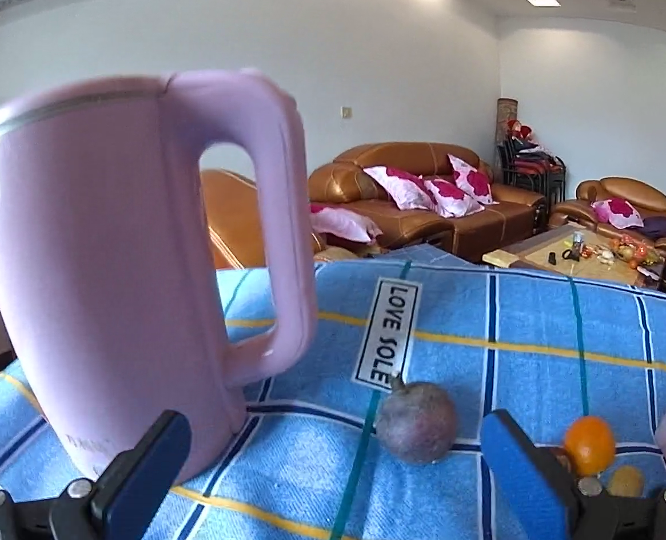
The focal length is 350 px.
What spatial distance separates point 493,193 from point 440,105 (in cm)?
100.2

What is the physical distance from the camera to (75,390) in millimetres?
125

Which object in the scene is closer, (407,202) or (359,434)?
(359,434)

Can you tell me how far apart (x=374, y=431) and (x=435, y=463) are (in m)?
0.043

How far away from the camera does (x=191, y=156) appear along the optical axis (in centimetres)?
14.5

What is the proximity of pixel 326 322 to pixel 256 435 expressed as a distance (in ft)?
0.330

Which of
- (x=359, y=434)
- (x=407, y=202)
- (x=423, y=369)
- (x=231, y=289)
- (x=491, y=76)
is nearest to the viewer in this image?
(x=359, y=434)

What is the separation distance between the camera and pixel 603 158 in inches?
114.09

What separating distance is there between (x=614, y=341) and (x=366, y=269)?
228 mm

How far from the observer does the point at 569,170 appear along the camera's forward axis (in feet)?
10.727

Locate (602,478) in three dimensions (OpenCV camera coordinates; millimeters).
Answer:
(168, 121, 138)

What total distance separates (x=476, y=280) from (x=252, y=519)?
24.3 centimetres

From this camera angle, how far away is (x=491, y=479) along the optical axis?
15.8 centimetres

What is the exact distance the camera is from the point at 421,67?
278.5 centimetres

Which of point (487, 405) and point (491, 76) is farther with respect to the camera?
point (491, 76)

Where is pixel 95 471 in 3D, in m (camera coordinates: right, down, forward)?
(-0.139, 0.111, 0.142)

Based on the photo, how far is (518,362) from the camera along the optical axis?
221mm

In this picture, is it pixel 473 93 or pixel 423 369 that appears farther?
pixel 473 93

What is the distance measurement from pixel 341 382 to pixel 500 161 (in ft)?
13.422

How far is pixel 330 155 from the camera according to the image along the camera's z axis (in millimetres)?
2486

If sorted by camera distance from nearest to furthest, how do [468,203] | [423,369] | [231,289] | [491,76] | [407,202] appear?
[423,369]
[231,289]
[407,202]
[468,203]
[491,76]

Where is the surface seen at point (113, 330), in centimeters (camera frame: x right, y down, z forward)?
(-9.6, 2.4, 12.9)

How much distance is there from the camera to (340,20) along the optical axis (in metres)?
2.178
